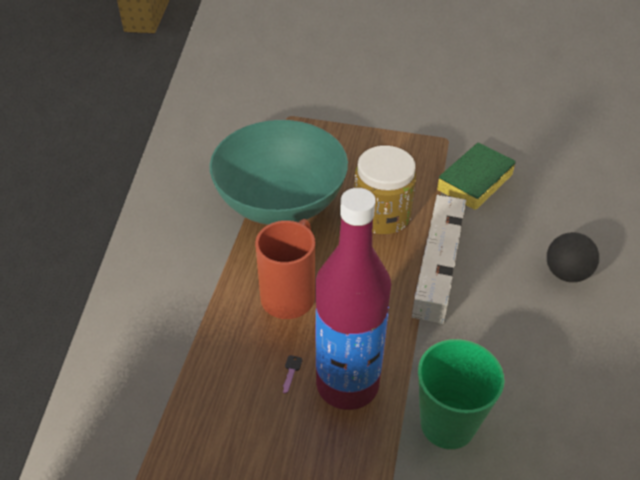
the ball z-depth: 929 millimeters
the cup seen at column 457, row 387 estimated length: 119 millimeters
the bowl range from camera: 1110 millimeters
